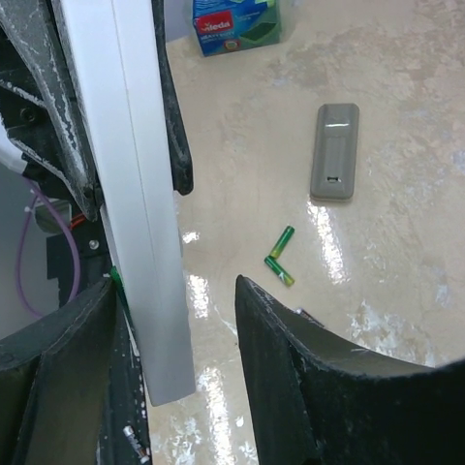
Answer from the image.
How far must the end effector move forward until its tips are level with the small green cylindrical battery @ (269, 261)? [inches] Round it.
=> 7
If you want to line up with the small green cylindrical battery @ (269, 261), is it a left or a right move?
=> right
